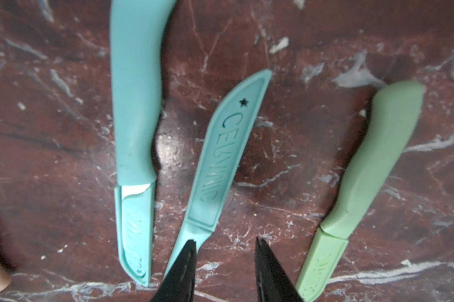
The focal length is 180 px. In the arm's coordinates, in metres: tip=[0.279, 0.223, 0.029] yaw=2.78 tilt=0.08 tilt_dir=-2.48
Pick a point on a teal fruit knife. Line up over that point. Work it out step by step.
Teal fruit knife: at (398, 101)
Going straight down, the gripper lands at: (225, 219)
Gap right in the picture ≈ 0.072 m
Gap up in the picture ≈ 0.071 m
Picture right, in the arm's axes = (cos(yaw), sin(yaw)) = (cos(2.78), sin(2.78)) = (-0.935, 0.354)
Picture up, in the arm's axes = (-sin(yaw), cos(yaw)) = (-0.354, -0.935)
Move = gap right × picture right + gap up × picture up = 0.072 × (-0.935, 0.354) + 0.071 × (-0.354, -0.935) = (-0.092, -0.041) m
New position = tip + move = (0.279, 0.223) + (-0.092, -0.041) = (0.187, 0.182) m
Length of the move = √((-0.092)² + (-0.041)²) = 0.101 m
Lined up before the move (within 0.02 m)? 0.101 ≥ 0.02, so no
